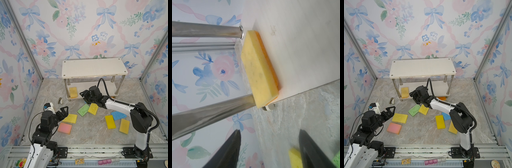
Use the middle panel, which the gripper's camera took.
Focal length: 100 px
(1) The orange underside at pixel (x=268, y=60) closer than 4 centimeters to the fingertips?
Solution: no
